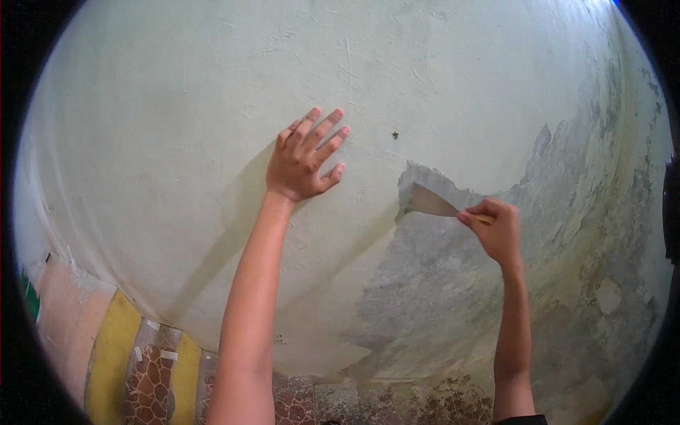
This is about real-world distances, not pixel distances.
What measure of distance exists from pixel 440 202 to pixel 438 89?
195 millimetres

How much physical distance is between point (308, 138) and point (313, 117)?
0.113 ft

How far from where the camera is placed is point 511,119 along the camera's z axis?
0.319 metres

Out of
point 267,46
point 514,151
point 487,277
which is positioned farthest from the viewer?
point 487,277

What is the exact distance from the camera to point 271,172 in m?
0.327

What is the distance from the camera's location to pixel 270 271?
249mm

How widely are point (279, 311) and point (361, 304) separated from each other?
9.30 inches

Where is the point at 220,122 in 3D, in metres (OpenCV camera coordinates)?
(-0.207, -0.140, 0.289)

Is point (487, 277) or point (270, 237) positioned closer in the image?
point (270, 237)

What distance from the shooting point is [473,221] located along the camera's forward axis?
0.995ft

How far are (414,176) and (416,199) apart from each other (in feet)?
0.147

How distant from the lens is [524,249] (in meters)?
0.545

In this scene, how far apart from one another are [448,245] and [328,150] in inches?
14.61

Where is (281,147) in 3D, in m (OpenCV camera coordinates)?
(-0.098, -0.092, 0.303)

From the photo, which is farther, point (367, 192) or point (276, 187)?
point (367, 192)

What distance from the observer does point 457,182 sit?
392 mm

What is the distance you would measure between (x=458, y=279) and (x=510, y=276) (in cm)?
34.3

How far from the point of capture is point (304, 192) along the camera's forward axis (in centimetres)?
33.7

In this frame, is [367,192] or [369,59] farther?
[367,192]

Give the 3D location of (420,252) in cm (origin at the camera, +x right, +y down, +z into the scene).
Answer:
(16.9, 10.1, 48.2)

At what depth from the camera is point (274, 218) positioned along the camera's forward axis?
11.81 inches

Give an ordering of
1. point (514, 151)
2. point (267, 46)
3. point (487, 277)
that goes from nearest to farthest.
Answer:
point (267, 46)
point (514, 151)
point (487, 277)

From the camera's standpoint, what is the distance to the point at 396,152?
353 millimetres
